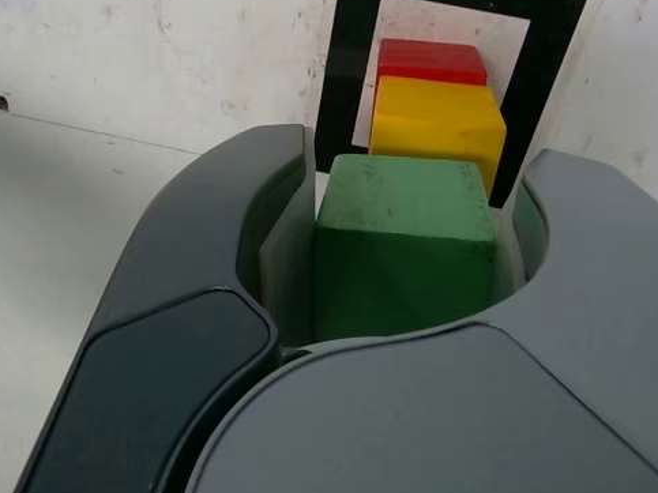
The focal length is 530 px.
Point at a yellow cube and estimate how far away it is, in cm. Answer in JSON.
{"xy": [437, 123], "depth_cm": 15.4}
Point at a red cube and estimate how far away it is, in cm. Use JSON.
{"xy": [429, 59], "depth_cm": 19.8}
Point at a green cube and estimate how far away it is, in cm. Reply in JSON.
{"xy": [403, 239], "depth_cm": 11.0}
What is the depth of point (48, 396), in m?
0.400
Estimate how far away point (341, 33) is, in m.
0.228
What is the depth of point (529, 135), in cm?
23.6
